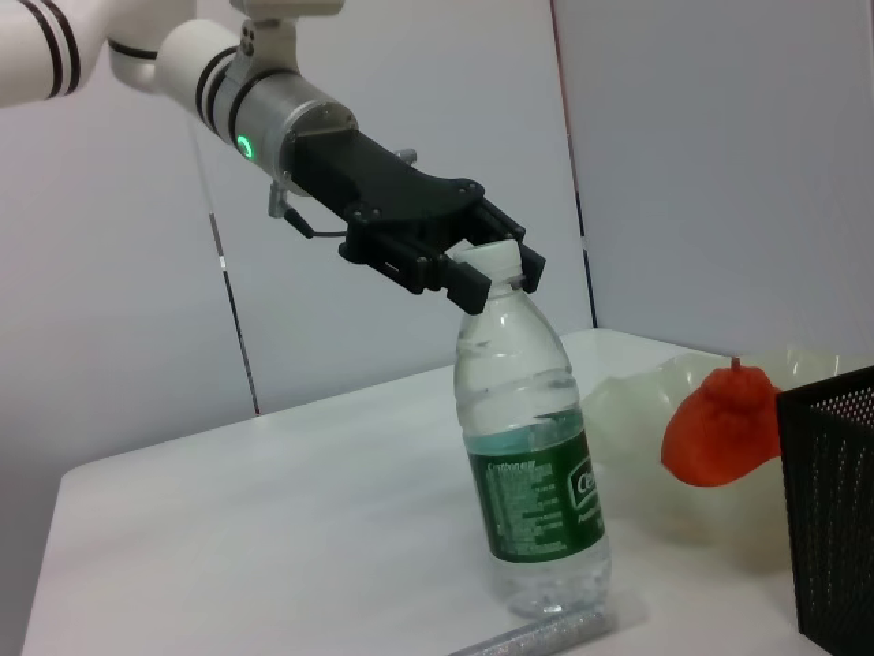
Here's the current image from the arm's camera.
(1) Because of the pen holder located at (826, 417), which side of the frame is the risky lane, left or right?
A. left
B. right
Solution: B
(2) Pushing the pen holder located at (826, 417) from its left side in the image, would it travel toward the edge or the middle of the photo?
A. the edge
B. the middle
Solution: A
